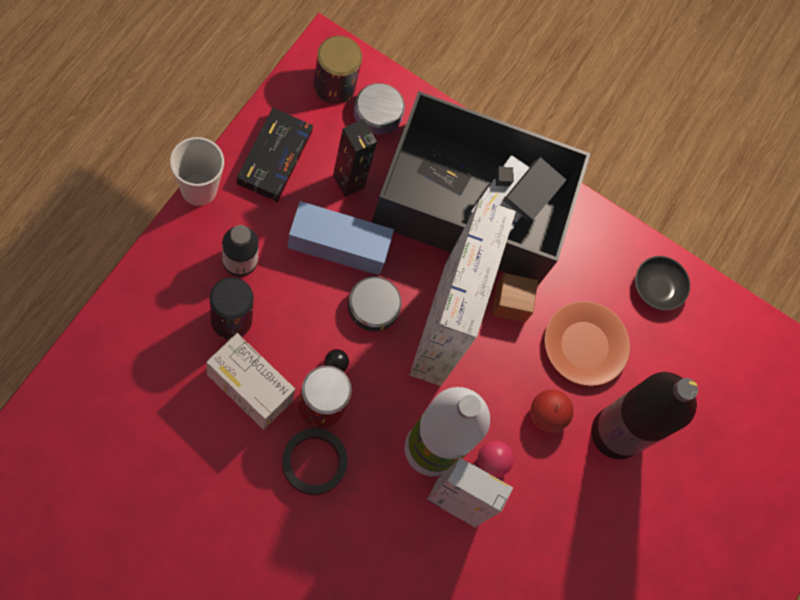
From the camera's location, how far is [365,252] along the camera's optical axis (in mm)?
1879

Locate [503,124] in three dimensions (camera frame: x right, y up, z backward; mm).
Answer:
(169, 287, -1919)

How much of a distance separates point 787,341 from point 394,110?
2.547 ft

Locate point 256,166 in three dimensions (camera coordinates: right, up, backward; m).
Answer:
(-0.236, 0.220, -1.935)

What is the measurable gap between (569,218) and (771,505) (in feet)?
1.88

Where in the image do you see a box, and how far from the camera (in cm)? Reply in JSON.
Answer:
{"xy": [250, 381], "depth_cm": 177.2}

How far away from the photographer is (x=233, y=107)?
9.214ft

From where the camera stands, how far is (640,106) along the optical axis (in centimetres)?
296.4

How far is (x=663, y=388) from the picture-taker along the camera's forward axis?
1.65 meters

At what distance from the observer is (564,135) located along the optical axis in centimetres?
290.9

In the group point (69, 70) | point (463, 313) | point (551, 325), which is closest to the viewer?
point (463, 313)

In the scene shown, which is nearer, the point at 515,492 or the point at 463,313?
the point at 463,313

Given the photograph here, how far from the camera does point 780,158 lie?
2.97 meters

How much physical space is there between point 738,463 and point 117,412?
100.0 centimetres

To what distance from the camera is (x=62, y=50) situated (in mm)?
2792

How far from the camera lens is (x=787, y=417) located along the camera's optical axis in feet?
6.43

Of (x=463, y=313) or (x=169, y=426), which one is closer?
(x=463, y=313)

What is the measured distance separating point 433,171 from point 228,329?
0.46m
